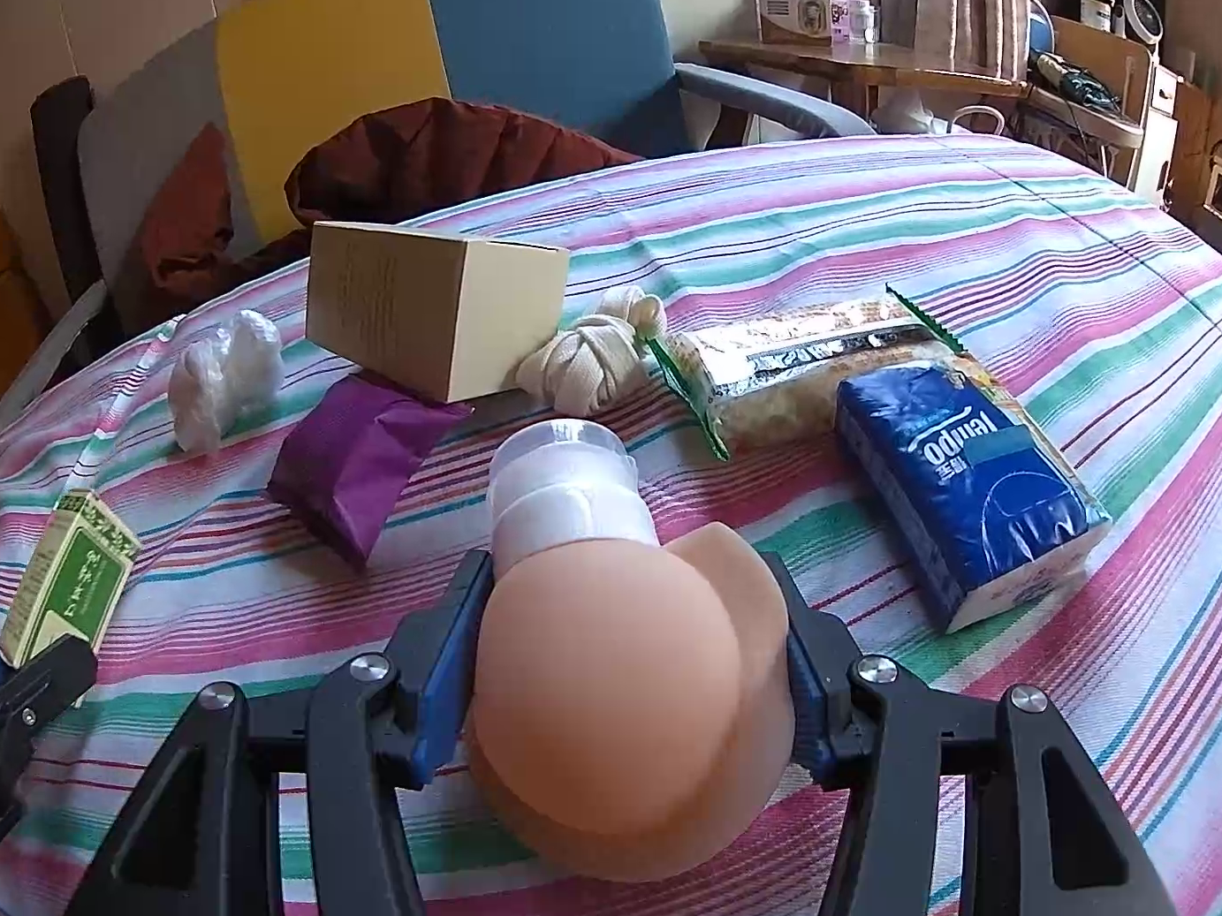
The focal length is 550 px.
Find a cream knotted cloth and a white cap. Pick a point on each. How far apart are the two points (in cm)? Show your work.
Cream knotted cloth: at (595, 355), depth ~ 17.0 cm
White cap: at (568, 479), depth ~ 11.1 cm
Gap in the image plane ~ 3.2 cm
Depth gap = 17.0 - 11.1 = 5.9 cm
Total distance = sqrt(gap in the image plane**2 + depth gap**2) = sqrt(3.2**2 + 5.9**2) = 6.7 cm
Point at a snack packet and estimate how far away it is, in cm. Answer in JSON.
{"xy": [811, 364], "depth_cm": 15.2}
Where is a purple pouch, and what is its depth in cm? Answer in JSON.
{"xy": [356, 465], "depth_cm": 13.9}
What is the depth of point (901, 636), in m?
0.108
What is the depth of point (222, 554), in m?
0.146
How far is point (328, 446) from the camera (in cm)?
14.0
